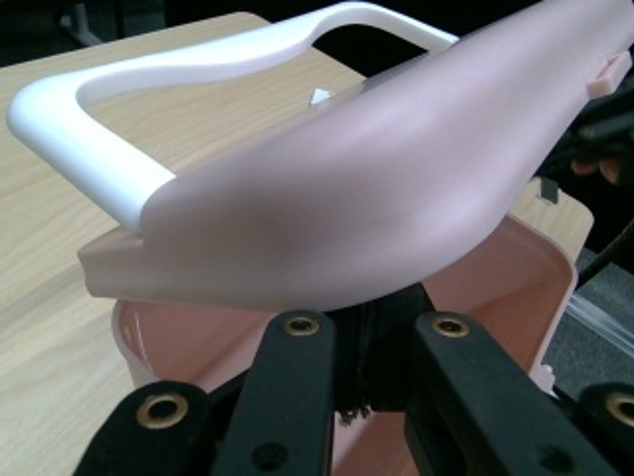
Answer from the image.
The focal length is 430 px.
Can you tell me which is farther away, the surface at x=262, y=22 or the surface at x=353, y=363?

The surface at x=262, y=22

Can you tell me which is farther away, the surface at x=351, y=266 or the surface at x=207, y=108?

The surface at x=207, y=108

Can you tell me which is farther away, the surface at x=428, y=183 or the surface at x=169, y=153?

The surface at x=169, y=153

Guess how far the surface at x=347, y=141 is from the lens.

7.4 centimetres

